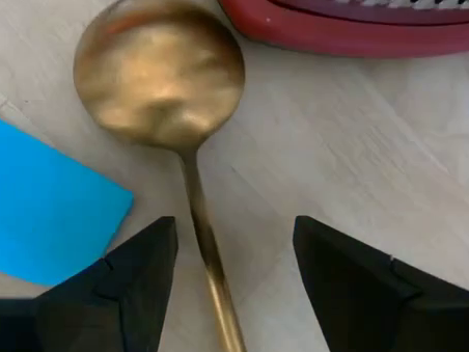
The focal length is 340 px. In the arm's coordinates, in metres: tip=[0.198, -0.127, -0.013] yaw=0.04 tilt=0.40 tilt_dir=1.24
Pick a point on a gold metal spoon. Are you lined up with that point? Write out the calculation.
Gold metal spoon: pixel (160, 62)
Going straight down, the gripper lands at: (232, 229)
Offset right in the image: about -0.024 m
Offset up in the image: about 0.047 m
Image right, in the arm's axes = (cos(yaw), sin(yaw)) = (cos(0.04), sin(0.04)) = (0.999, 0.040)
Image up, in the arm's axes = (-sin(yaw), cos(yaw)) = (-0.040, 0.999)
Move = offset right * image right + offset up * image up = -0.024 * (0.999, 0.040) + 0.047 * (-0.040, 0.999) = (-0.026, 0.046) m
Goal = tip + move = (0.198, -0.127) + (-0.026, 0.046) = (0.172, -0.081) m
Length of the move = sqrt((-0.026)^2 + 0.046^2) = 0.053 m
Lined up (within 0.02 m)? 0.053 >= 0.02, so no
